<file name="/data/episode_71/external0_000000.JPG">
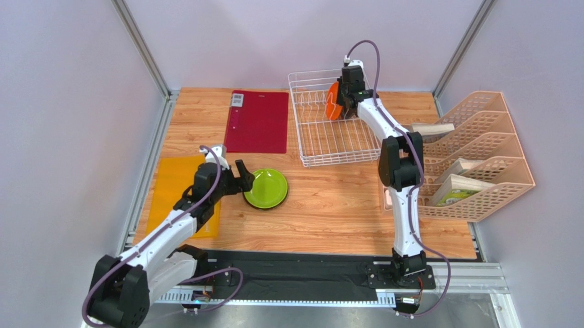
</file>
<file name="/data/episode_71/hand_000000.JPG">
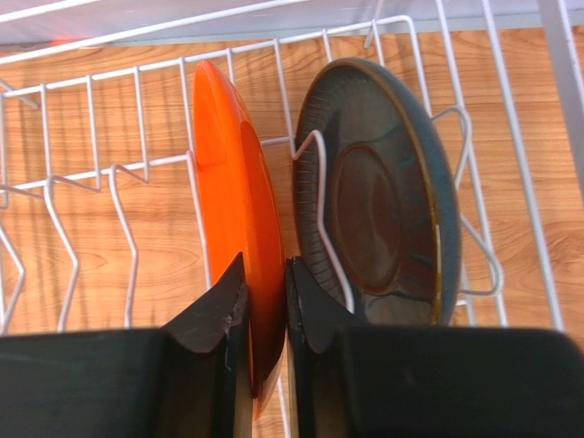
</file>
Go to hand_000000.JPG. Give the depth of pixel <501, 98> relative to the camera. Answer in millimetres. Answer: 252 mm
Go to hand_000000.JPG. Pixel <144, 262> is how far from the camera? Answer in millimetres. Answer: 252 mm
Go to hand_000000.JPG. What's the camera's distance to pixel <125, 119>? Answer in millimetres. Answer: 258 mm
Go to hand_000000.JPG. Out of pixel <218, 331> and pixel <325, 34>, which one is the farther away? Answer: pixel <325, 34>
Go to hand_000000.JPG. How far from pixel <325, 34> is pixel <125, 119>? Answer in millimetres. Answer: 144 mm
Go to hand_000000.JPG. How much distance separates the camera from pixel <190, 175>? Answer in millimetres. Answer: 246 mm
